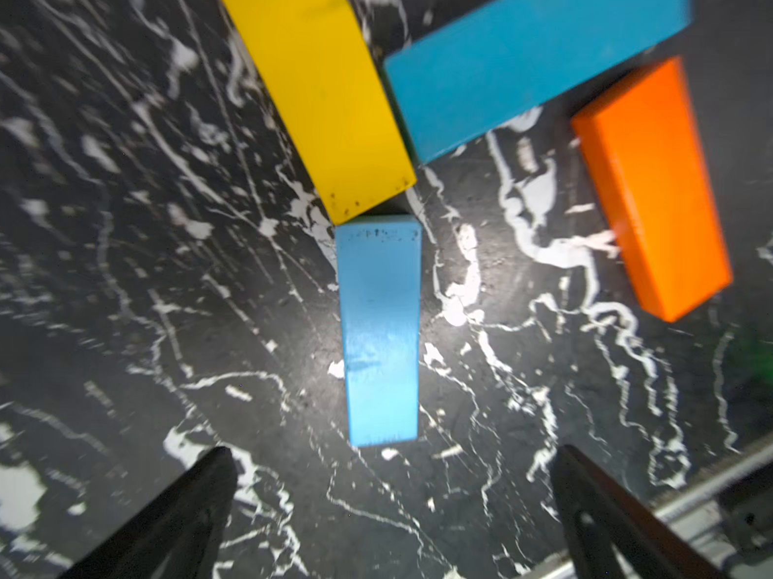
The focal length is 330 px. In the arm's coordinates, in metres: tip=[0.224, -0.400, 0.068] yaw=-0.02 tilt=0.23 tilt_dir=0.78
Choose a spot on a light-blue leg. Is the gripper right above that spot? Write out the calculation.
Light-blue leg: at (380, 332)
Where the gripper would land: (381, 386)
Gap right in the picture ~ 0.001 m
Gap up in the picture ~ 0.023 m
Picture right, in the arm's axes = (cos(yaw), sin(yaw)) = (cos(-0.02), sin(-0.02)) = (1.000, -0.020)
Picture up, in the arm's axes = (-sin(yaw), cos(yaw)) = (0.020, 1.000)
Move = gap right * picture right + gap up * picture up = 0.001 * (1.000, -0.020) + 0.023 * (0.020, 1.000) = (0.001, 0.023) m
Goal = tip + move = (0.224, -0.400) + (0.001, 0.023) = (0.225, -0.377) m
Length of the move = sqrt(0.001**2 + 0.023**2) = 0.023 m
Lined up (within 0.02 m)? 0.023 >= 0.02, so no
